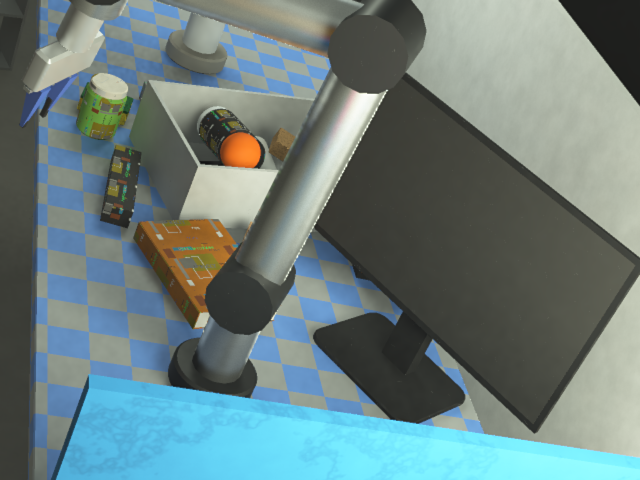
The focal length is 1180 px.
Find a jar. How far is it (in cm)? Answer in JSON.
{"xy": [102, 106], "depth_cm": 203.2}
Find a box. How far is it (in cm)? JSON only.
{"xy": [121, 187], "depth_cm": 192.0}
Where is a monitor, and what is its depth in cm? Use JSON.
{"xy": [464, 266], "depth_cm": 171.0}
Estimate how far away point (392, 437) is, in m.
1.274
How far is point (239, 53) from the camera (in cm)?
257.9
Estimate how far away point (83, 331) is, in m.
1.654
